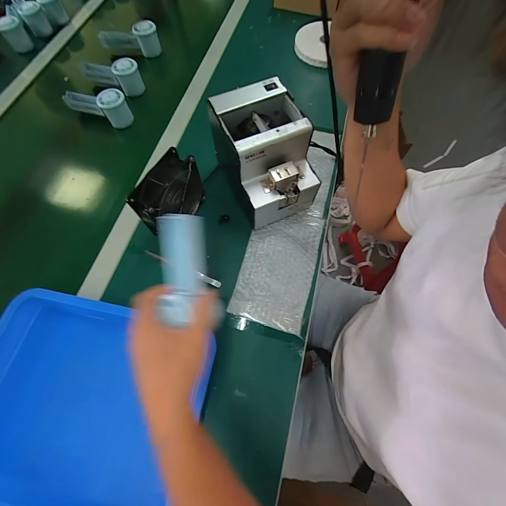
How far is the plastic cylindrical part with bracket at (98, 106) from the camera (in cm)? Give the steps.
Edges: (66, 91), (134, 120)
Physical size: about 16.9 cm
Size in pixels = sqrt((134 - 66)^2 + (120 - 91)^2) = 74 px
Focal length: about 250 px
Distance from the camera = focal length * physical size / size in pixels = 250 * 16.9 / 74 = 57.1 cm
